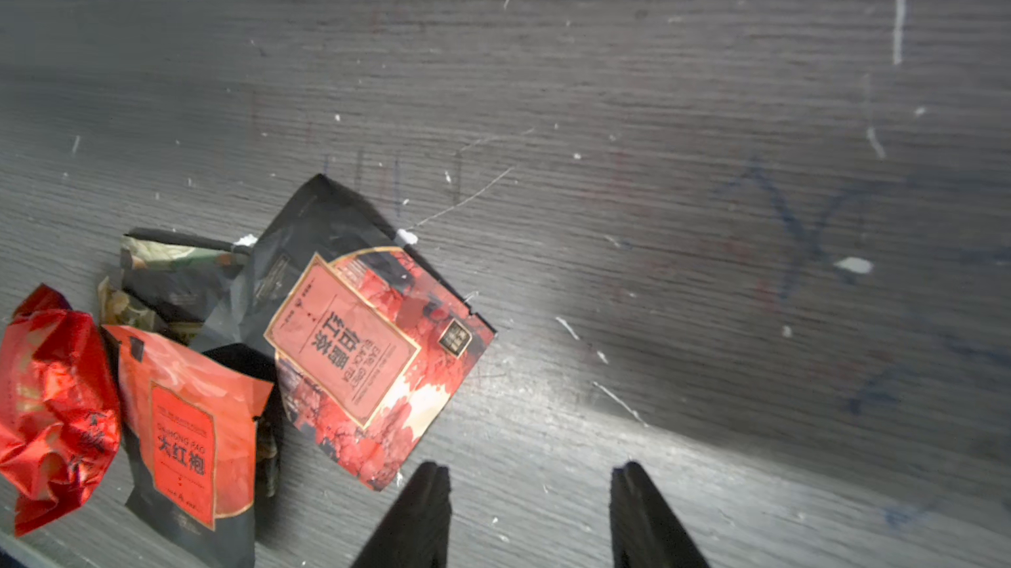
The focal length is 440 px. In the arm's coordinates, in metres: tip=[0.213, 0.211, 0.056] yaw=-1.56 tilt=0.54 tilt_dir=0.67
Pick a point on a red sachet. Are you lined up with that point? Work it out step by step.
Red sachet: pixel (55, 417)
Spot straight below the gripper: (597, 395)
Offset right in the image ≈ -0.198 m
Offset up in the image ≈ -0.021 m
Image right, in the arm's axes = (cos(yaw), sin(yaw)) = (cos(-1.56), sin(-1.56)) = (0.011, -1.000)
Image up, in the arm's axes = (-sin(yaw), cos(yaw)) = (1.000, 0.011)
Move = offset right × image right + offset up × image up = -0.198 × (0.011, -1.000) + (-0.021) × (1.000, 0.011) = (-0.023, 0.198) m
New position = tip + move = (0.213, 0.211) + (-0.023, 0.198) = (0.190, 0.409) m
Distance to move = √((-0.023)² + 0.198²) = 0.199 m
Lined up (within 0.02 m)? 0.199 ≥ 0.02, so no
